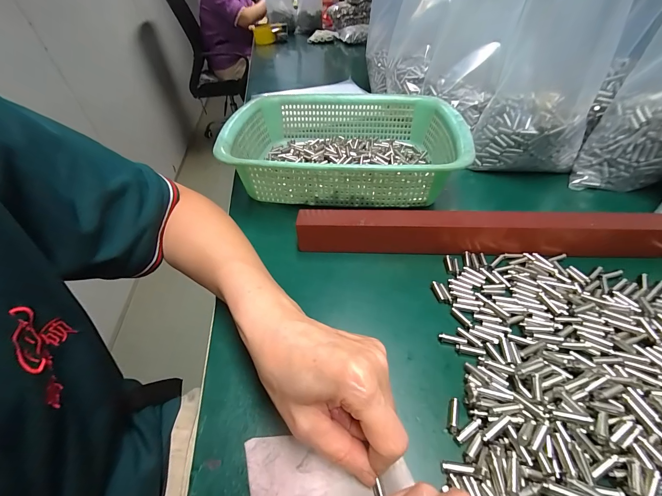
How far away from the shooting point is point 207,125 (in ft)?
7.626

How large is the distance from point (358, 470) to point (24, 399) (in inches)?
7.50

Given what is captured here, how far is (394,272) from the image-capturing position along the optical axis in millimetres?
294

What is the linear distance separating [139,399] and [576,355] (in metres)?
0.425

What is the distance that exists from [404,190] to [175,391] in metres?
0.391

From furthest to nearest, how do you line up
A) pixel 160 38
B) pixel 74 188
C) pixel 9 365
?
pixel 160 38 > pixel 74 188 > pixel 9 365

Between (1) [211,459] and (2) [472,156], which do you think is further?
(2) [472,156]

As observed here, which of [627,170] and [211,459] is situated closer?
[211,459]

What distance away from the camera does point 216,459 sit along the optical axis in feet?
0.601

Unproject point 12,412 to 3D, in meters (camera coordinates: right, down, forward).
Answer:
(-0.170, 0.088, 0.158)

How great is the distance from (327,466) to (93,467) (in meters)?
0.198

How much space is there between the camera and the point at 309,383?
16.0 cm

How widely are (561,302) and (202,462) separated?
298 millimetres

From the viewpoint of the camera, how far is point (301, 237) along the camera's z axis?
307 millimetres

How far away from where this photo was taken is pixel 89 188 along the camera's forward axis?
0.216m

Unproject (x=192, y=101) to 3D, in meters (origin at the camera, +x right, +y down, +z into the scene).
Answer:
(-0.964, -1.021, 2.071)

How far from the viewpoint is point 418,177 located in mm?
324

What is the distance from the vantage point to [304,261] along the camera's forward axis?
31.3 cm

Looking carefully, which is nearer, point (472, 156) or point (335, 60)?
point (472, 156)

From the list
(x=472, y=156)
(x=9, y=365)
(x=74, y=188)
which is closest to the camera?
(x=9, y=365)

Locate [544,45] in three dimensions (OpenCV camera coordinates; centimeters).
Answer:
(28.9, -27.4, 40.1)

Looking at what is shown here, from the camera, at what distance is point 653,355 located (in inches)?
8.57

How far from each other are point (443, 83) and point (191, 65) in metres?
1.970
